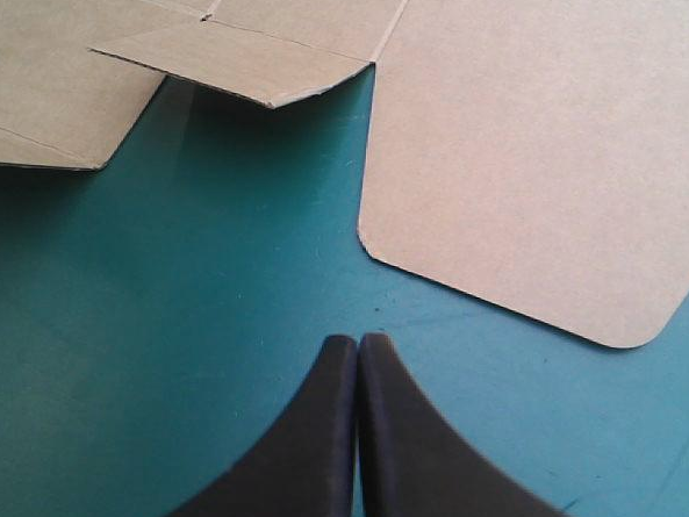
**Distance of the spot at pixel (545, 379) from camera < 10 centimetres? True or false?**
false

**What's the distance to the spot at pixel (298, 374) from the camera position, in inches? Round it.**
9

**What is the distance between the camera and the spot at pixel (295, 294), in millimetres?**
237

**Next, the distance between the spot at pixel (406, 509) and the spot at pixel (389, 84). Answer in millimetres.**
233

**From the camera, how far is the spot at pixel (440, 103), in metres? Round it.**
0.26

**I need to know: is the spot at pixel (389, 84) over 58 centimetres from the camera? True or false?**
false

